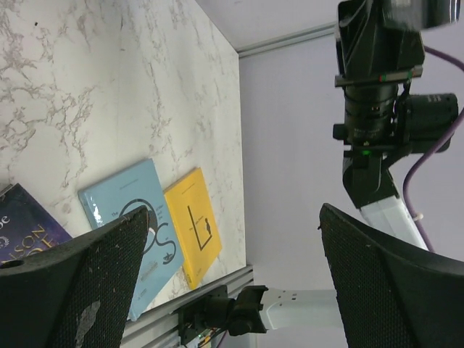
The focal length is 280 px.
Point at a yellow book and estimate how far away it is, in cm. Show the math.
Pixel: (187, 197)
Edge pixels: (182, 178), (206, 272)
Size in pixels = √((206 − 182)² + (272 − 178)²) = 97 px
Physical size ≈ 21.7 cm
Distance = focal length × physical size ÷ size in pixels = 280 × 21.7 ÷ 97 = 62.6 cm
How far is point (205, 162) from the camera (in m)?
0.698
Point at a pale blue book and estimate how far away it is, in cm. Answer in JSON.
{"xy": [134, 188], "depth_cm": 45.2}
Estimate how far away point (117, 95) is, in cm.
45.2
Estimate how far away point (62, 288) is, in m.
0.077
